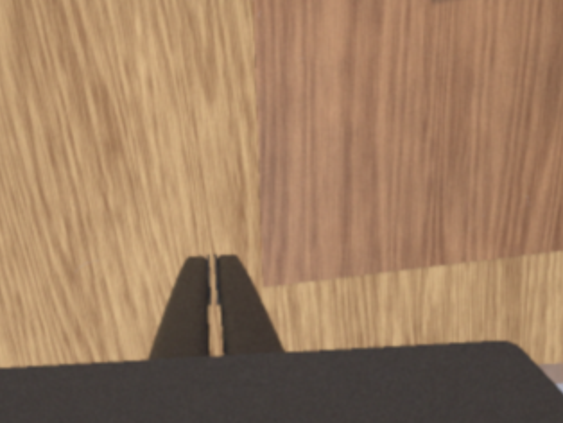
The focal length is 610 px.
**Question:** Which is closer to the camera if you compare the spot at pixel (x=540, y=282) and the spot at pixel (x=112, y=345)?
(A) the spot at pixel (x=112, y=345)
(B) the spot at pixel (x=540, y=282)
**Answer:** A

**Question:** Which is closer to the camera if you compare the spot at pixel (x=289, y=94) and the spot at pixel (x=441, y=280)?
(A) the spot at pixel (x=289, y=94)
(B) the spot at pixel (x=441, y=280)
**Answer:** A

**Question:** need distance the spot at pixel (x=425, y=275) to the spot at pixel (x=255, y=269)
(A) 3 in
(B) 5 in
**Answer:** A

